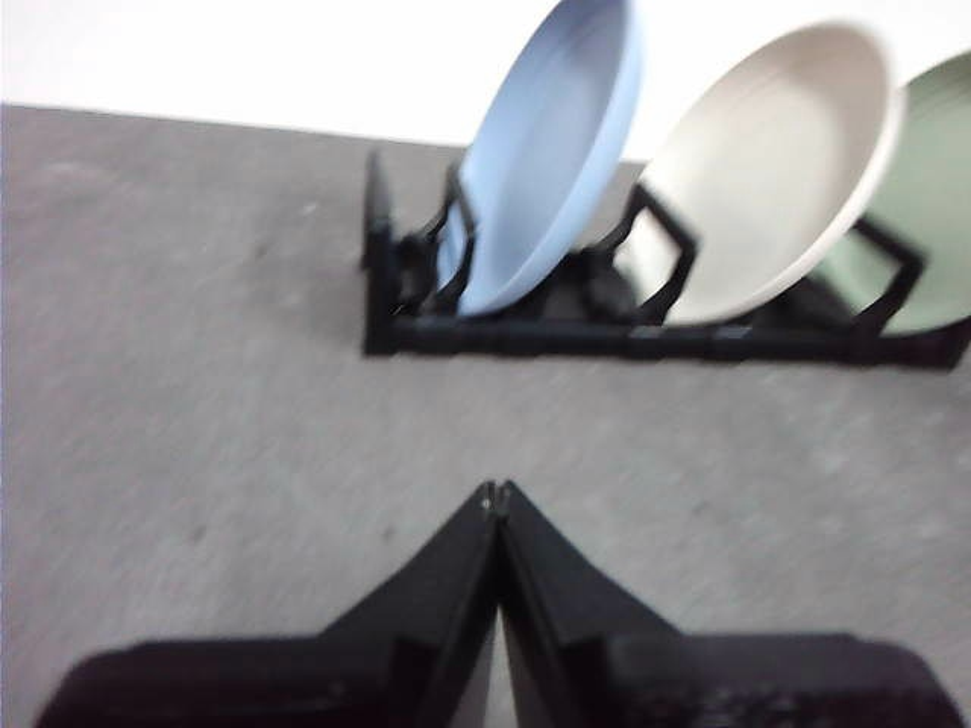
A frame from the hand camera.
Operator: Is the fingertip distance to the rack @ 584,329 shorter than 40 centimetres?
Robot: yes
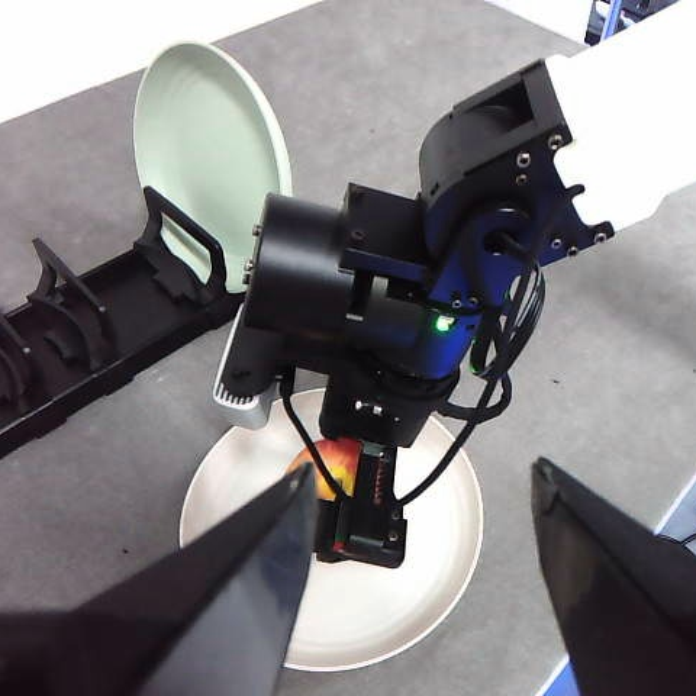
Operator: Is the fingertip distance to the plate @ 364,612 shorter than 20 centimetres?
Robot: no
